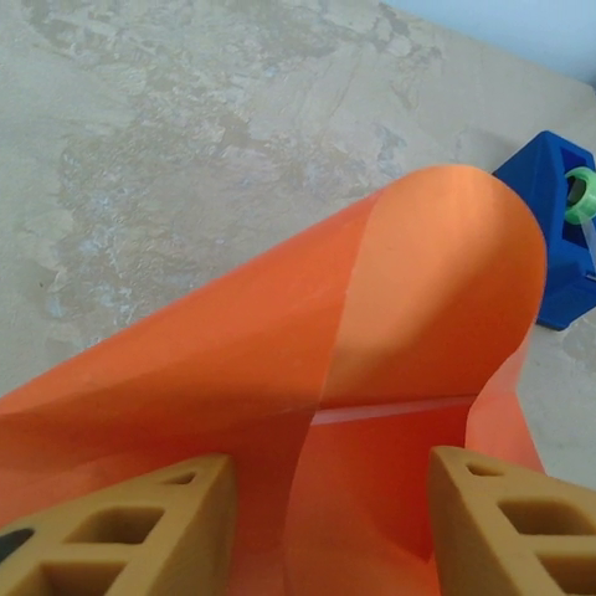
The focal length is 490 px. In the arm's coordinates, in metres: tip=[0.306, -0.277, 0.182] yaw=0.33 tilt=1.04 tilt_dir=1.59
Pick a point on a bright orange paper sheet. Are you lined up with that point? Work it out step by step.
Bright orange paper sheet: at (297, 371)
Spot straight below the gripper: (162, 523)
Offset right in the picture ≈ -0.015 m, after correcting for the viewing angle (in raw pixels, the point is right of the landing spot)
Offset up in the picture ≈ 0.012 m
Picture right, in the arm's axes = (cos(yaw), sin(yaw)) = (cos(0.33), sin(0.33)) = (0.946, 0.324)
Picture up, in the arm's axes = (-sin(yaw), cos(yaw)) = (-0.324, 0.946)
Move = offset right · picture right + offset up · picture up = -0.015 · (0.946, 0.324) + 0.012 · (-0.324, 0.946) = (-0.018, 0.006) m
Goal = tip + move = (0.306, -0.277) + (-0.018, 0.006) = (0.288, -0.271) m
Distance to move = √((-0.018)² + 0.006²) = 0.019 m
Lined up (within 0.02 m)? 0.019 < 0.02, so yes
